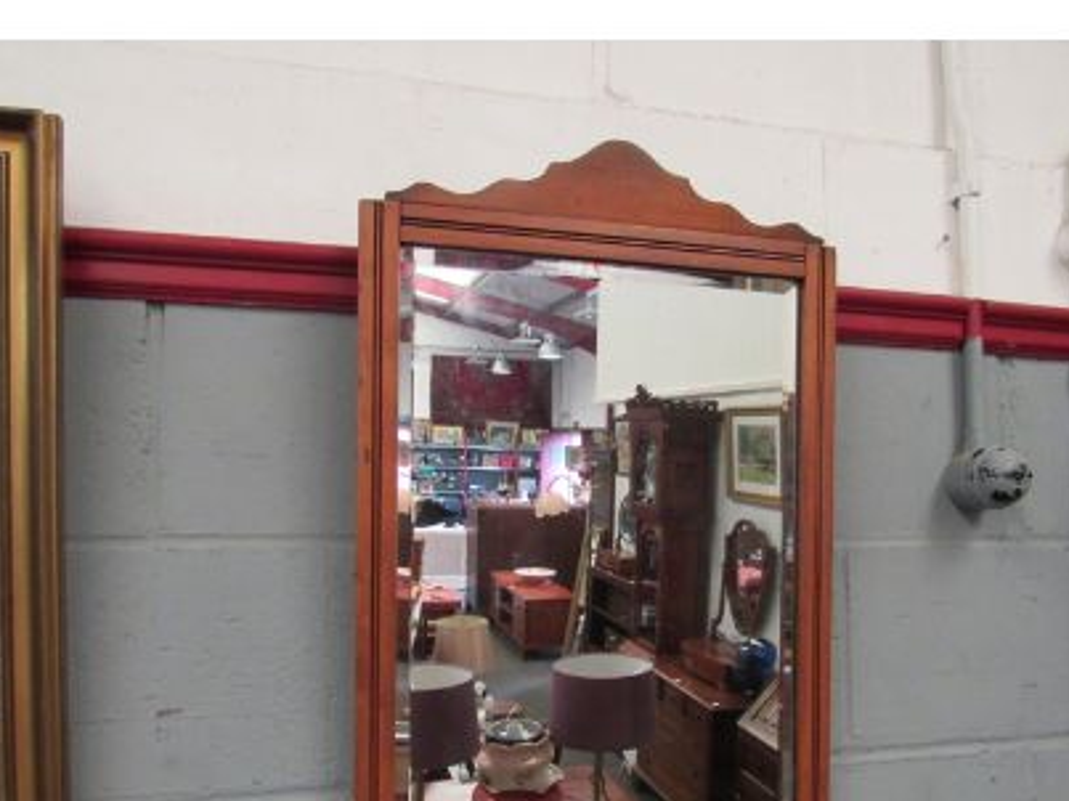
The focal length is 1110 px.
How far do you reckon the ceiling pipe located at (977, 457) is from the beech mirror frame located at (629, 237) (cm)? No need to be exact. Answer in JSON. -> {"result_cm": 44}
